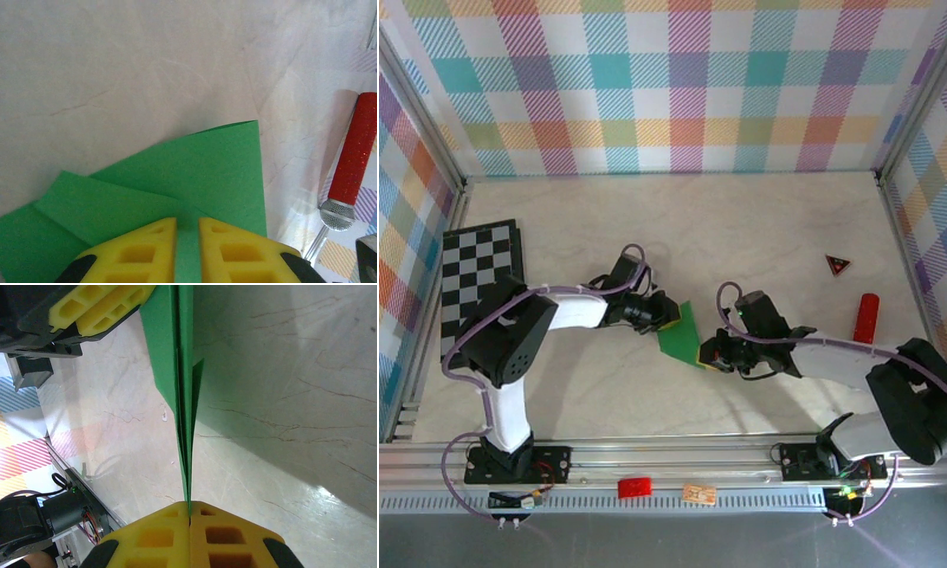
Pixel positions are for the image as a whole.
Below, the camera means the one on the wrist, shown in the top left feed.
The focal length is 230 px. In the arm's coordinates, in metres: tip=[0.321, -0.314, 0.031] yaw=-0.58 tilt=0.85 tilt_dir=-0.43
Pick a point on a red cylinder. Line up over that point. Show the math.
Red cylinder: pixel (353, 153)
Going straight down, the gripper lands at: (186, 229)
Offset right in the image ≈ 0.383 m
Offset up in the image ≈ -0.080 m (measured in the arm's xy plane; from this camera angle, the point appears above the landing spot)
Image right, in the arm's axes = (cos(yaw), sin(yaw)) = (cos(-0.58), sin(-0.58)) = (0.836, -0.548)
Image up, in the arm's axes = (-sin(yaw), cos(yaw)) = (0.548, 0.836)
Move = offset right * image right + offset up * image up = 0.383 * (0.836, -0.548) + (-0.080) * (0.548, 0.836) = (0.276, -0.277) m
Goal = tip + move = (0.321, -0.314) + (0.276, -0.277) = (0.597, -0.591) m
Distance to move = sqrt(0.276^2 + (-0.277)^2) = 0.391 m
Already lined up (within 0.02 m)? 0.391 >= 0.02, so no
